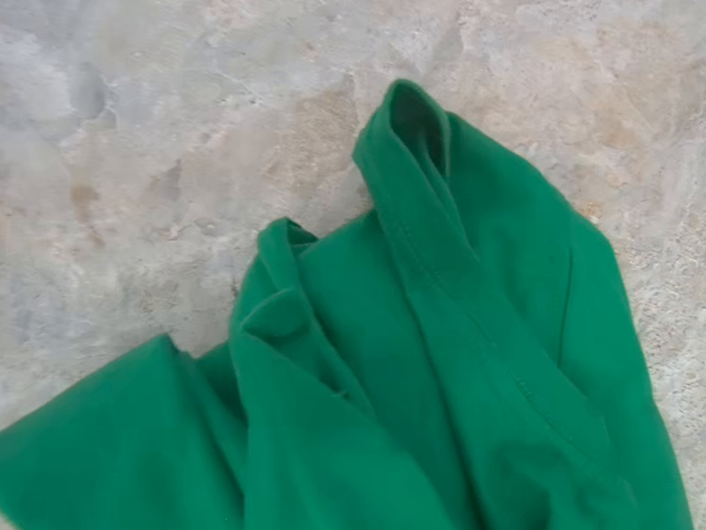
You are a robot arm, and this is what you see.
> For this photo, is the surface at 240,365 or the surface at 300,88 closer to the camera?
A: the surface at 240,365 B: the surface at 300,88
A: the surface at 240,365
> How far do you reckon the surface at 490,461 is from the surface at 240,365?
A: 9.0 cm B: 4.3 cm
A: 9.0 cm
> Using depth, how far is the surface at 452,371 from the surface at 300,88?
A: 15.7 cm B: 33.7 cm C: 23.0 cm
A: 15.7 cm
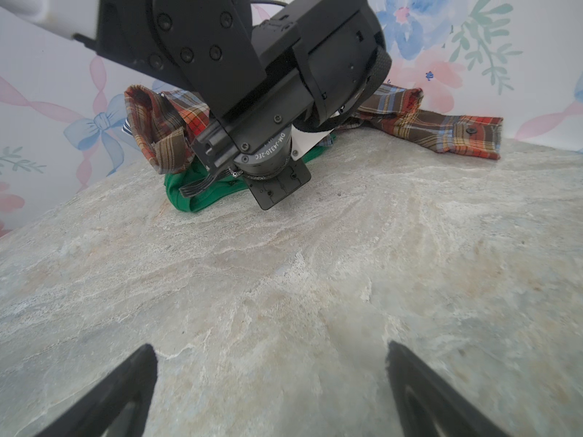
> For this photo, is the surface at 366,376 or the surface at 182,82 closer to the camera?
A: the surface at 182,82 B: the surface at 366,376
A: the surface at 182,82
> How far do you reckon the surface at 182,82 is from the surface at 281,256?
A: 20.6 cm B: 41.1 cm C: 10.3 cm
A: 20.6 cm
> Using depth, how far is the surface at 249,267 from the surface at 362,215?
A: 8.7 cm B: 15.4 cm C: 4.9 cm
B: 15.4 cm
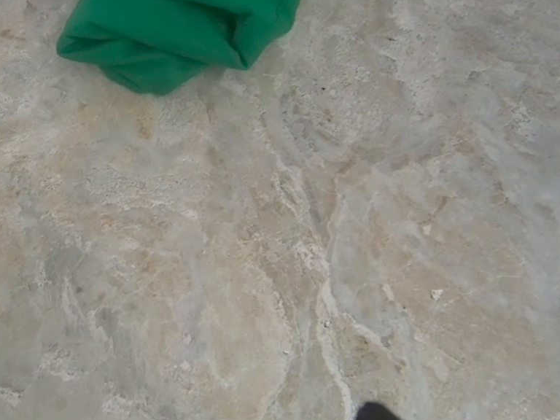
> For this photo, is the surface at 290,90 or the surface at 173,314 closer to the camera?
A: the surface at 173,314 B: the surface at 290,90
A: the surface at 173,314
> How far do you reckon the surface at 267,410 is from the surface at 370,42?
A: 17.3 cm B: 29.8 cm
B: 29.8 cm
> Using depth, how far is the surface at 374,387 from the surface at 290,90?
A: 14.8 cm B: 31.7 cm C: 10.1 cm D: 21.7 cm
D: 21.7 cm
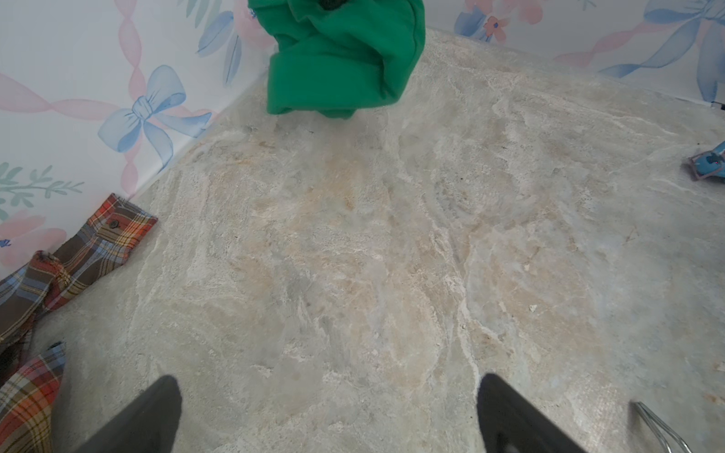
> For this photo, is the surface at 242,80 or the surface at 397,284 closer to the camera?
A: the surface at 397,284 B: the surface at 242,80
A: the surface at 397,284
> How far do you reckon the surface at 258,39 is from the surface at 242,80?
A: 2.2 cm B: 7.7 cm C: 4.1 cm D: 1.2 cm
B: 7.7 cm
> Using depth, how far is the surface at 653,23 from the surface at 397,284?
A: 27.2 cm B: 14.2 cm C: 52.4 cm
C: 52.4 cm
